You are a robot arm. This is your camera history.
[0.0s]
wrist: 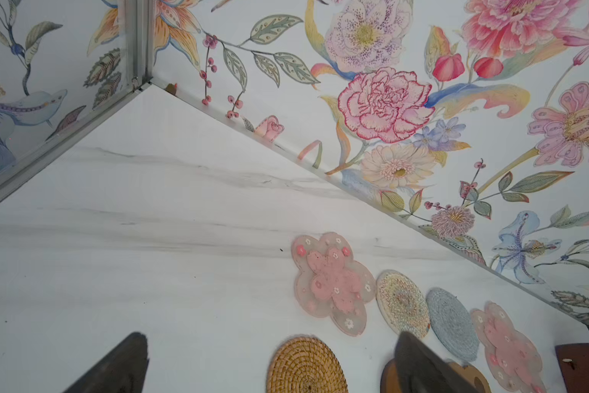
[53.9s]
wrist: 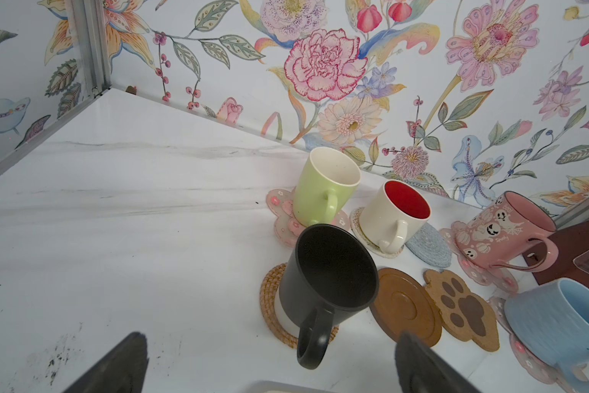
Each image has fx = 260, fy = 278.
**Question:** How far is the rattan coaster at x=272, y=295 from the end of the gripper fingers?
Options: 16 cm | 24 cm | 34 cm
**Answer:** 24 cm

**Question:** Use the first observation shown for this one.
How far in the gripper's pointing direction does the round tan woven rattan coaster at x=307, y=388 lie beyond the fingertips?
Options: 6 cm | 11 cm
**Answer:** 11 cm

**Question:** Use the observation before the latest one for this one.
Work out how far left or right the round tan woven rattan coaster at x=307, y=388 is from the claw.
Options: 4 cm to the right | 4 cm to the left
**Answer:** 4 cm to the right

